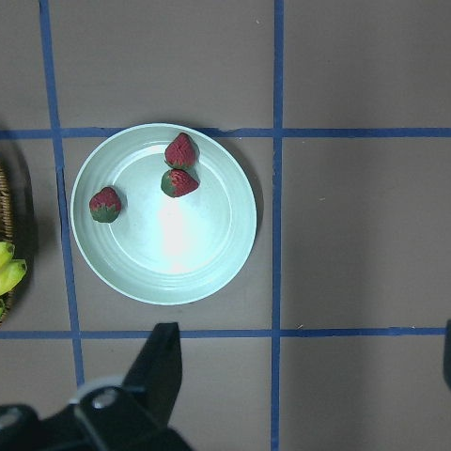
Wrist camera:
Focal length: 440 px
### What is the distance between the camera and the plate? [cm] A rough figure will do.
The camera is 50 cm from the plate.

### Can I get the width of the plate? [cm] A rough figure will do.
20 cm wide.

